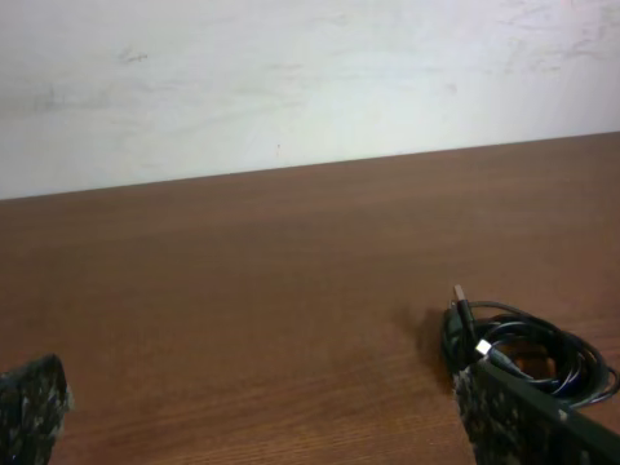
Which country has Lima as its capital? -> Peru
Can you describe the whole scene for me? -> A mostly bare brown wooden surface stretches back to a scuffed, whitish wall. A black cable lies in loops toward the right, and the dark fingers of a gripper poke in from the lower corners.
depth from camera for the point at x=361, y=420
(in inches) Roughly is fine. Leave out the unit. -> 11
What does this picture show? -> It shows a coiled black cable lying on a brown wooden surface in front of a pale wall, with dark gripper fingers at the lower edges.
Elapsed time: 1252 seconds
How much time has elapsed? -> The elapsed time is 1252 seconds.
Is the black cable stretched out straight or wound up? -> It is wound up in loose loops.
